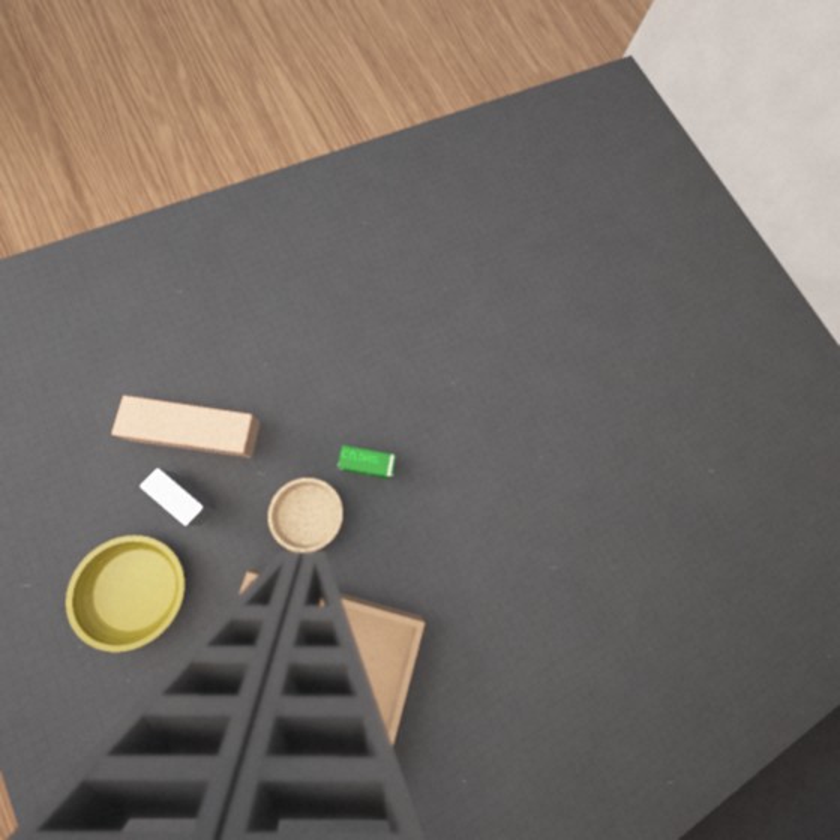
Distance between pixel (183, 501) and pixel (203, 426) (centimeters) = 7.3
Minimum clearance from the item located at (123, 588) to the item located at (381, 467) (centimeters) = 16.9
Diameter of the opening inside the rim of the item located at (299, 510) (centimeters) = 6.5
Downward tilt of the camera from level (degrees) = 75
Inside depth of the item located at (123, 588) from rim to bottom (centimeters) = 1.6
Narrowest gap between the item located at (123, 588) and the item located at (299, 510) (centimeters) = 8.5
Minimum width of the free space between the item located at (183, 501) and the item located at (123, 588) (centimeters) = 2.8
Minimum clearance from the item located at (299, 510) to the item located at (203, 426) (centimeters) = 4.8
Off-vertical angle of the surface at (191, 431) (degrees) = 90
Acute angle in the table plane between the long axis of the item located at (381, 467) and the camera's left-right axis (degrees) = 10
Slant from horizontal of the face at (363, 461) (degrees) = 0
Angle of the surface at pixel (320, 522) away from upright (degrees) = 90
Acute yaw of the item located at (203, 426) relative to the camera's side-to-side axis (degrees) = 7
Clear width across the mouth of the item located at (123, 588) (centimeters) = 8.9
